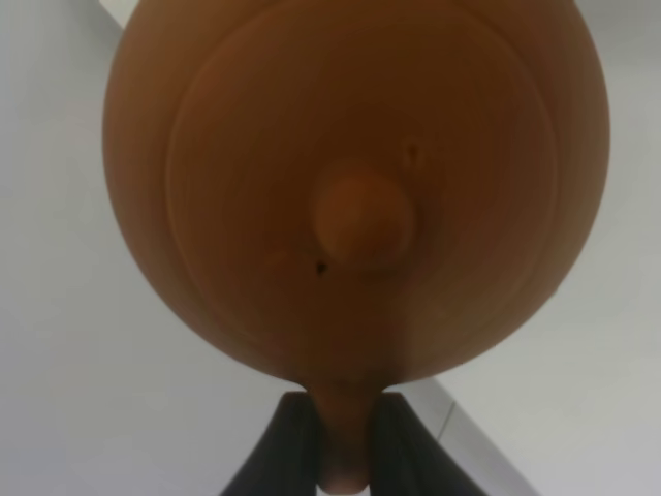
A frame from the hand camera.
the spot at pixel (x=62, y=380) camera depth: 31.1 centimeters.
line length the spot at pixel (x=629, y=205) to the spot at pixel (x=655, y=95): 4.5 centimeters.
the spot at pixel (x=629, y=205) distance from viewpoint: 22.0 centimeters.
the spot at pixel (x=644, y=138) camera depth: 20.0 centimeters.
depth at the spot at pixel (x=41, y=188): 28.0 centimeters.
